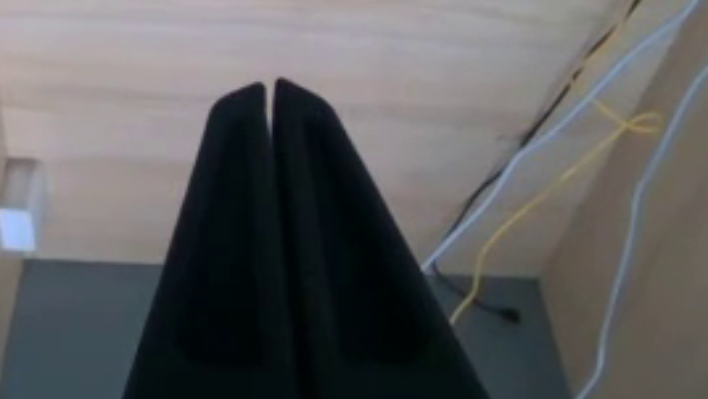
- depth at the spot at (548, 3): 92.7cm
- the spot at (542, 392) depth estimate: 117.0cm
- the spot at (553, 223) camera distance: 118.0cm
